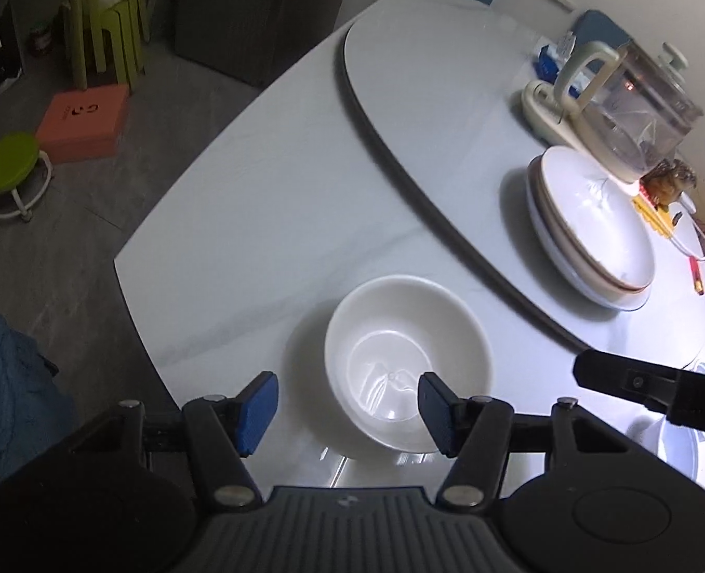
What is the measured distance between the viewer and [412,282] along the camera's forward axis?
0.897 feet

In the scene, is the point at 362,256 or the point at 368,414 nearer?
the point at 368,414

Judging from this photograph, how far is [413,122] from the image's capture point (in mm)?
411

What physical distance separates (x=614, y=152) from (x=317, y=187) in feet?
1.36

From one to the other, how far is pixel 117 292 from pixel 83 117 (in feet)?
2.33

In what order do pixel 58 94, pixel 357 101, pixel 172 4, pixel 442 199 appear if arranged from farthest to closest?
1. pixel 172 4
2. pixel 58 94
3. pixel 357 101
4. pixel 442 199

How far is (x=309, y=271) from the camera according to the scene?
1.012ft

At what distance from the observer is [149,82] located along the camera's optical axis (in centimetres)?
140.7

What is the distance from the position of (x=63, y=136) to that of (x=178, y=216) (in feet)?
4.07

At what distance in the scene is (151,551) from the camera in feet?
0.14

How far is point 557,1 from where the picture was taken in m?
1.19

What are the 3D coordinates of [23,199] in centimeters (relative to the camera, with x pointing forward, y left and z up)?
(96.4, 113.8, 30.4)

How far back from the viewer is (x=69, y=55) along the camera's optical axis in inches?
41.35

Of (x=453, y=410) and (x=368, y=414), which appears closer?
(x=453, y=410)

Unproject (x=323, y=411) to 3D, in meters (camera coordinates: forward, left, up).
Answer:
(0.259, 0.020, -0.086)

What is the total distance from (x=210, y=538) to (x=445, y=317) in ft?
0.82

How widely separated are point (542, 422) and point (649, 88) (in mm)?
503

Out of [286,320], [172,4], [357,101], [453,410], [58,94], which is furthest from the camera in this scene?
[172,4]

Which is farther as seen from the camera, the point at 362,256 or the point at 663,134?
the point at 663,134

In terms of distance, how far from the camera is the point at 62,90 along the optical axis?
45.14 inches

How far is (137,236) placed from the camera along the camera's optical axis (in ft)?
0.91

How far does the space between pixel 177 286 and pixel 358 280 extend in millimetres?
142

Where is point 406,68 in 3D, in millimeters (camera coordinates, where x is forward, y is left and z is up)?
(475, -74, 300)
